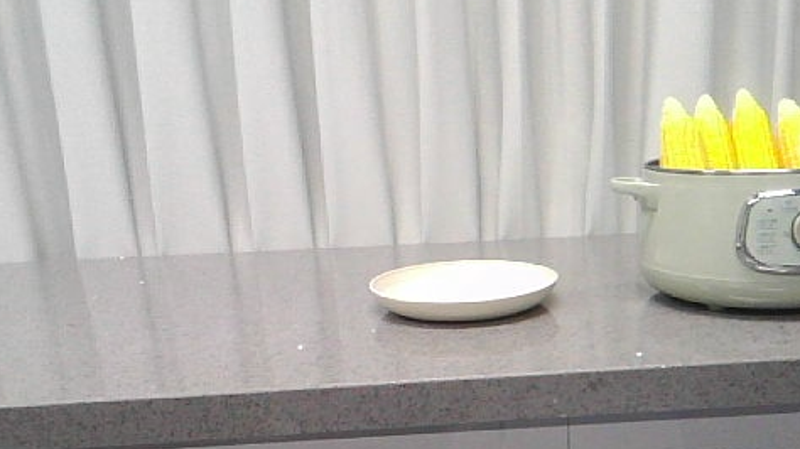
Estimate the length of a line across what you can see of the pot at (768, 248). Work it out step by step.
Real span: about 12.3 cm
Edges: (765, 171), (772, 308)
Apparent span = sqrt((772 - 765)^2 + (308 - 171)^2) = 137 px
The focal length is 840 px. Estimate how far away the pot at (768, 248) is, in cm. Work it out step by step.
Distance = focal length * real span / apparent span = 840 * 12.3 / 137 = 75.4 cm
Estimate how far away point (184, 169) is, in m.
1.217
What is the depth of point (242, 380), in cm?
67.7
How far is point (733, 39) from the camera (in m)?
1.215
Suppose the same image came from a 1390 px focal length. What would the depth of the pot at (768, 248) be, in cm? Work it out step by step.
Distance = focal length * real span / apparent span = 1390 * 12.3 / 137 = 124.8 cm
